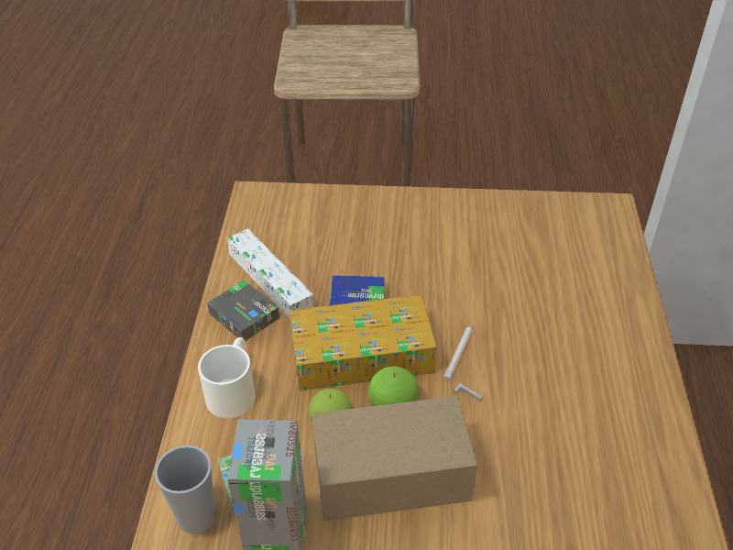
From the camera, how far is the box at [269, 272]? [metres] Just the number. 1.35
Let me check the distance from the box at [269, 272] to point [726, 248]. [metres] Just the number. 1.31
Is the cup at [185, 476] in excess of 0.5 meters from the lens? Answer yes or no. Yes
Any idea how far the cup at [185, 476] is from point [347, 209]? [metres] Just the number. 0.63
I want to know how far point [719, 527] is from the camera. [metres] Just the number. 1.06
